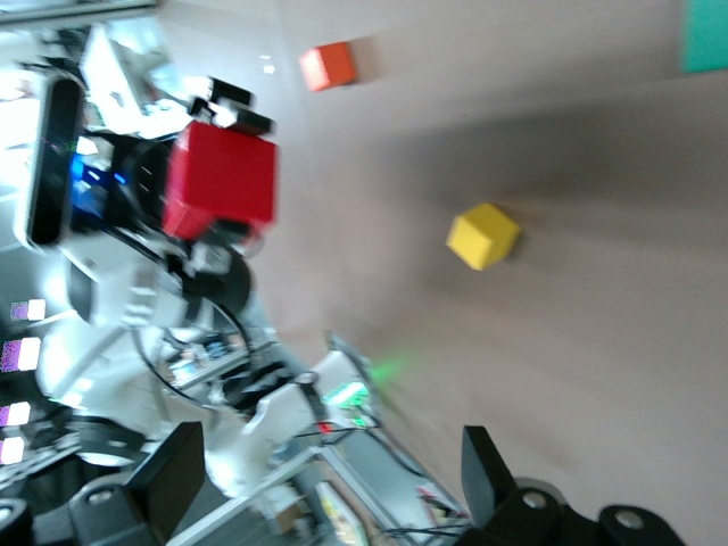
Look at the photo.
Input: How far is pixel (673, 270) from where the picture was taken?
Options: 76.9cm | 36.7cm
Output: 36.7cm
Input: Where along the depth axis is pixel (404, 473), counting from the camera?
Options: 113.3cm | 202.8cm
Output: 113.3cm
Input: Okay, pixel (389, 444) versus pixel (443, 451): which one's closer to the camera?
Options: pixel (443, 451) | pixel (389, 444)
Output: pixel (443, 451)
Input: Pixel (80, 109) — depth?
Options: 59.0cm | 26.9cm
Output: 26.9cm
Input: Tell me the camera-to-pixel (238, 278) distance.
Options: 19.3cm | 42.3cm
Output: 42.3cm
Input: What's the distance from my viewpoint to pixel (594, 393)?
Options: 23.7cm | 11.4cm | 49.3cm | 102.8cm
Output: 49.3cm
